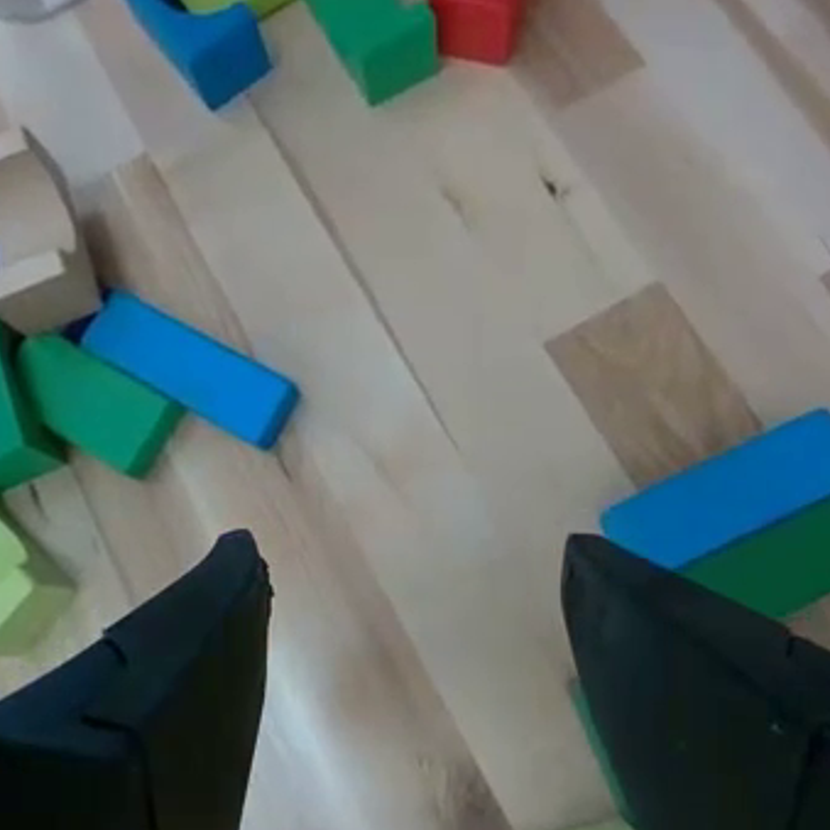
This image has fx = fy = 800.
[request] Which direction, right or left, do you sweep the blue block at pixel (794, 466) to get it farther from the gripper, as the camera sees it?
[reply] right
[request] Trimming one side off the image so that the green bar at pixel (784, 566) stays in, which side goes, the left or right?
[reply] left
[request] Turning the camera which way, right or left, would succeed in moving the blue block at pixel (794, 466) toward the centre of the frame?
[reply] right
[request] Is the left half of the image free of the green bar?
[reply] yes
